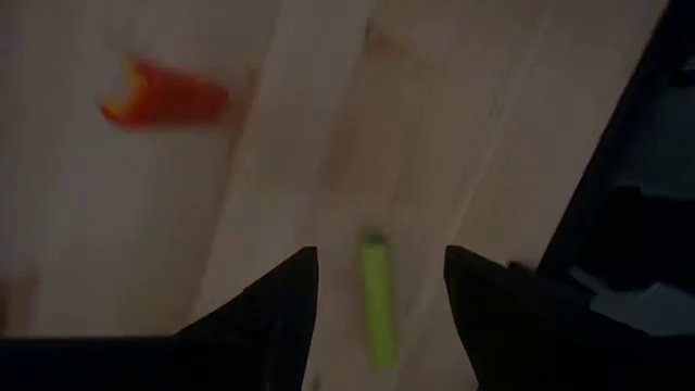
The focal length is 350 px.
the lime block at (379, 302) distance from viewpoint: 8.7 inches
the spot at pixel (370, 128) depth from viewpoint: 7.9 inches
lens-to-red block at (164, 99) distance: 5.4 inches
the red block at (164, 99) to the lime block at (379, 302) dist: 6.4 inches
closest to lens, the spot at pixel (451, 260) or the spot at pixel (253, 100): The spot at pixel (451, 260)
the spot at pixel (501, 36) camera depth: 7.6 inches
